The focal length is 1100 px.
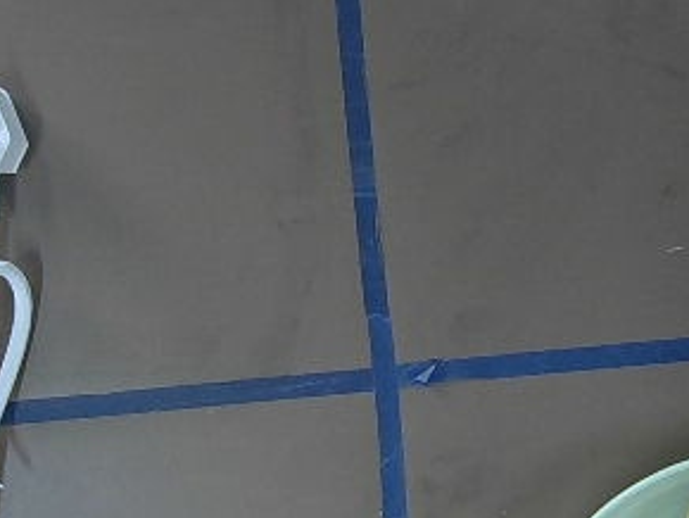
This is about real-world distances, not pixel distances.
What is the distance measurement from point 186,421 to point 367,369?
7.9cm

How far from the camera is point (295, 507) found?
1.502 ft

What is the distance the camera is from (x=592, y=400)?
45.3 cm

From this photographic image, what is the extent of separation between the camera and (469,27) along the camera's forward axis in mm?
455

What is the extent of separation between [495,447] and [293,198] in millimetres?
134

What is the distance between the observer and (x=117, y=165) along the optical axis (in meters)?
0.460

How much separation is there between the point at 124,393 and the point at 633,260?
0.718 feet

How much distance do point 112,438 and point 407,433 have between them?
124mm

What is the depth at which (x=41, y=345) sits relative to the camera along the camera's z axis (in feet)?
1.512

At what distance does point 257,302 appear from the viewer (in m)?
0.458

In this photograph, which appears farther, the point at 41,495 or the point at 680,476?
the point at 41,495

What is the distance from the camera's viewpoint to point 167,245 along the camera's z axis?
45.9 cm

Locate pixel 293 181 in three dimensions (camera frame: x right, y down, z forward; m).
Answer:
(-0.021, -0.031, 0.458)

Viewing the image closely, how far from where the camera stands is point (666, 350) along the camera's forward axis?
0.453 m

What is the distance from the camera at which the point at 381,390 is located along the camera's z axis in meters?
0.457

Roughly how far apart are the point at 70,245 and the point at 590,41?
0.751 feet

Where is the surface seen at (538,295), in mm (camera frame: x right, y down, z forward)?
(80, 15, 454)

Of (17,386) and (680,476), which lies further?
(17,386)

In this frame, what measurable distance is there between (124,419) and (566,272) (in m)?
0.195

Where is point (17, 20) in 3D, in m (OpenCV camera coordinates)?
(-0.133, -0.096, 0.461)
